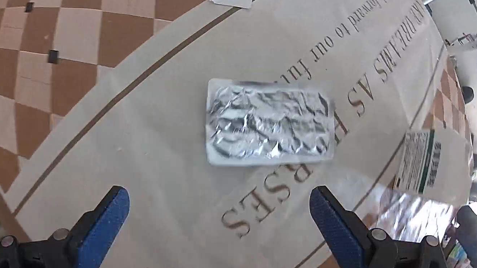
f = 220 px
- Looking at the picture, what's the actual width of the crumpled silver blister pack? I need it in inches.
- My estimate is 2.6 inches.
